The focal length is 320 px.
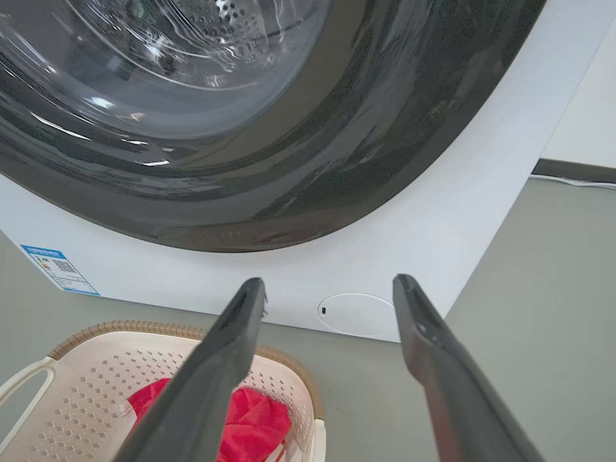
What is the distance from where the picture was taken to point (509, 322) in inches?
20.60

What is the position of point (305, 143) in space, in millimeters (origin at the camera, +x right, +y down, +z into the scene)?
(-1, -58, 213)

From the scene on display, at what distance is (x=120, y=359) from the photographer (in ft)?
1.24

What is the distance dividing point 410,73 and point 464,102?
0.105 ft

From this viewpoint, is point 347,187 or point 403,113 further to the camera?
point 347,187

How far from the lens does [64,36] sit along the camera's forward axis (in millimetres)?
252

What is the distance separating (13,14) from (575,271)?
869 mm

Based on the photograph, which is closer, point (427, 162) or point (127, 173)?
point (427, 162)

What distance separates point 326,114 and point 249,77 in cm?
7.9

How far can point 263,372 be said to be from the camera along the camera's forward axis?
0.36m

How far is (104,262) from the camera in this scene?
0.43 m

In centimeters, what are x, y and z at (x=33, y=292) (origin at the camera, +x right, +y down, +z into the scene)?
(-48.7, 10.8, 57.1)

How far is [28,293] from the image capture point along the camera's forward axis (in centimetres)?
57.0

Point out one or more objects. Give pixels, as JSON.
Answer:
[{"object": "dark glass door", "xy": [135, 69]}]

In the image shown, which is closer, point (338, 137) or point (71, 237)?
point (338, 137)

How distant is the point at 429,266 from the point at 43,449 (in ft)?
1.40

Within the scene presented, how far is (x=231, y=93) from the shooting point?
248 millimetres

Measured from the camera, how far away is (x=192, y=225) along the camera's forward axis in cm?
29.1
